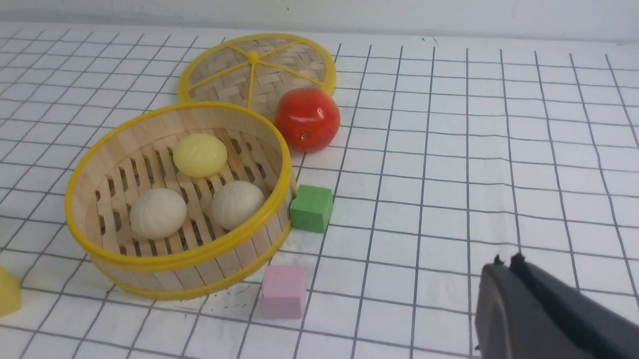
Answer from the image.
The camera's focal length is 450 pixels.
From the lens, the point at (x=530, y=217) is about 47 centimeters away.
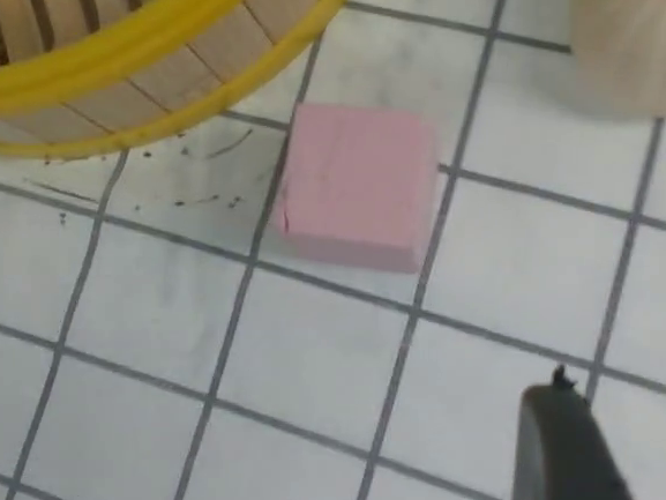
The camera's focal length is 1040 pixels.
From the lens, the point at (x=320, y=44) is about 30 centimeters away.
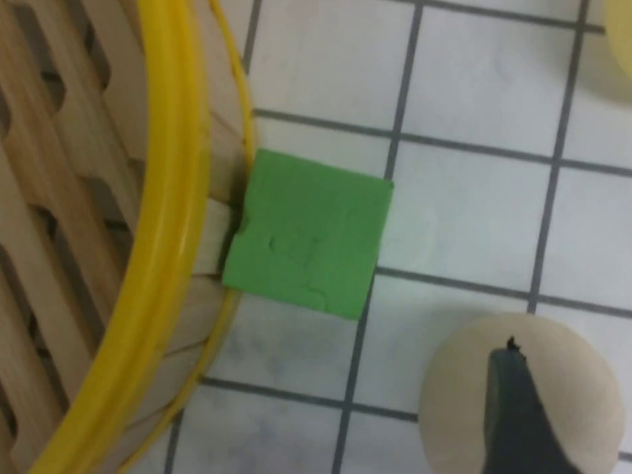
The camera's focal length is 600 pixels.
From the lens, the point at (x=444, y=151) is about 18 centimeters away.
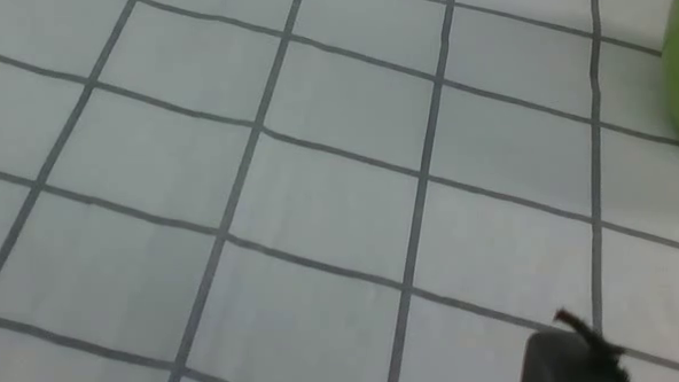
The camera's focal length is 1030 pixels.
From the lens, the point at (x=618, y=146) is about 31 centimeters away.
